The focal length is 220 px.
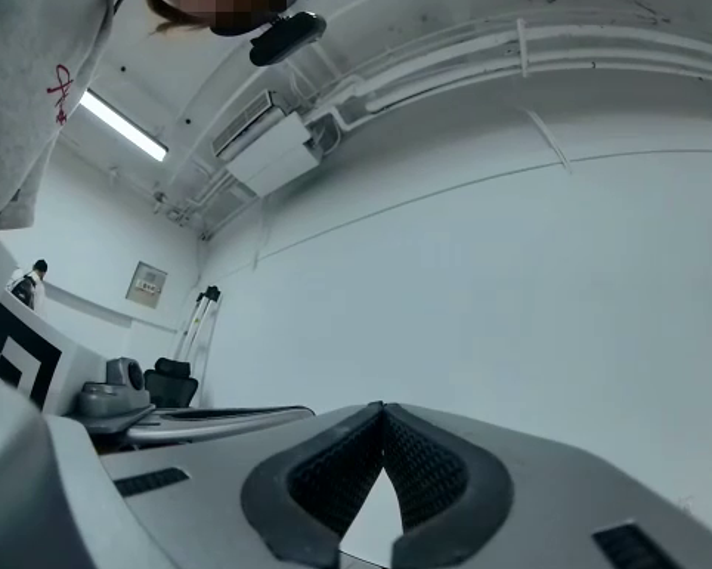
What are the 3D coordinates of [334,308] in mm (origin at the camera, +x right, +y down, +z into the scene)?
(-121, 132, 1241)

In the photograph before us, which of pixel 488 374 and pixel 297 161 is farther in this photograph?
pixel 297 161

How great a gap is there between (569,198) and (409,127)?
1.26 meters

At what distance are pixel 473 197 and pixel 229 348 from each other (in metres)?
2.06

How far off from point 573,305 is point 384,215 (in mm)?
1060

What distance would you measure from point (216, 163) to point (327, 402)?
244.7cm

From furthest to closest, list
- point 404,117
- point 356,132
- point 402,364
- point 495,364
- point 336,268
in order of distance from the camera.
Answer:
1. point 356,132
2. point 404,117
3. point 336,268
4. point 402,364
5. point 495,364

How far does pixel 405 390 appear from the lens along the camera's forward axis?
2.826 ft

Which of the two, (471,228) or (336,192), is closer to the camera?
(471,228)

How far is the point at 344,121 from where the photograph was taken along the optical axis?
4.508 ft

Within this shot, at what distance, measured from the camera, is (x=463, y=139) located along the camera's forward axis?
46.43 inches

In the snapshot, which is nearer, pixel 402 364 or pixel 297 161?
pixel 402 364

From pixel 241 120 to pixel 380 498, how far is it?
250.2cm

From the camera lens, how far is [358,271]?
1246 mm

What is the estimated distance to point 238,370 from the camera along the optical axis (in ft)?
5.10

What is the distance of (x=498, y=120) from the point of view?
1.08m

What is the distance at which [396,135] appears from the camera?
1545 mm

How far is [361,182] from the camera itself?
1.53 meters

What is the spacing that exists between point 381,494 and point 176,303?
9.837 feet

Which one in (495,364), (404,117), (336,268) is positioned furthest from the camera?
(404,117)

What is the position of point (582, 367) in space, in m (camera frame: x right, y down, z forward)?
(0.789, 0.290, 0.521)

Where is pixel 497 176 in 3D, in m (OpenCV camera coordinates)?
(0.727, -0.580, 0.973)

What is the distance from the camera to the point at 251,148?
1.59 metres
